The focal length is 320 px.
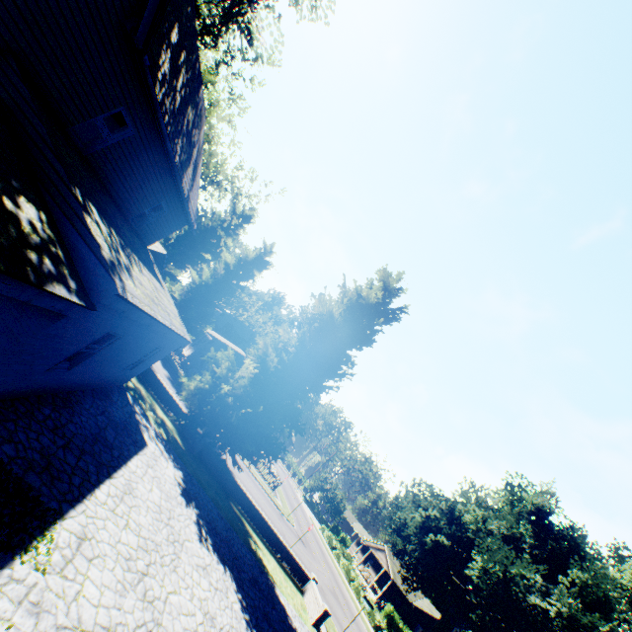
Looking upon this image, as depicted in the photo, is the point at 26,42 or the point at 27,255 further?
the point at 26,42

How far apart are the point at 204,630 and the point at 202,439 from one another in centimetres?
984

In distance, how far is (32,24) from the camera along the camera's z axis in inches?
235

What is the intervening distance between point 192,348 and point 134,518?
31304 millimetres

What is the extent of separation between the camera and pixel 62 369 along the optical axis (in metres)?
7.81

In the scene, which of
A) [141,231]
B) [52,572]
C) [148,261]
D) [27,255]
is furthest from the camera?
[141,231]

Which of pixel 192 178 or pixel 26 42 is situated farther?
pixel 192 178

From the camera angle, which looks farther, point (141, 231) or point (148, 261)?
point (141, 231)

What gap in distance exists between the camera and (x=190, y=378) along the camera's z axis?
16.0m

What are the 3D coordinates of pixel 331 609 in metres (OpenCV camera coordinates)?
(1.02, 19.64, 21.12)

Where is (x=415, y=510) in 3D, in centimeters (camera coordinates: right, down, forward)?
(1164, 2276, 3706)

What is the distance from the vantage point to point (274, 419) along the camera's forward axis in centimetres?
1612

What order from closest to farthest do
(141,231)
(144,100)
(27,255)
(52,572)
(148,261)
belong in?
(27,255) < (52,572) < (144,100) < (148,261) < (141,231)

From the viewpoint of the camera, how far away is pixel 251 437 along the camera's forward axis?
1622 cm

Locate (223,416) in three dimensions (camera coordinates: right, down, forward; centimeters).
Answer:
(-457, 496, 1564)

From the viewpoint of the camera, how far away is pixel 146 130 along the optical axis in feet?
31.9

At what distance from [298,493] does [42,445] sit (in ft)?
205

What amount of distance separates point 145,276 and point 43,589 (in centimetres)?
774

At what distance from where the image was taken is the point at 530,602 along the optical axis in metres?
24.8

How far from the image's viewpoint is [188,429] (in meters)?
17.8

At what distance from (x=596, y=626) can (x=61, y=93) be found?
42.7m

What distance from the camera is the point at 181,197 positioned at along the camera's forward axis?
1330 centimetres

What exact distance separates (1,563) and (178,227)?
1419 cm
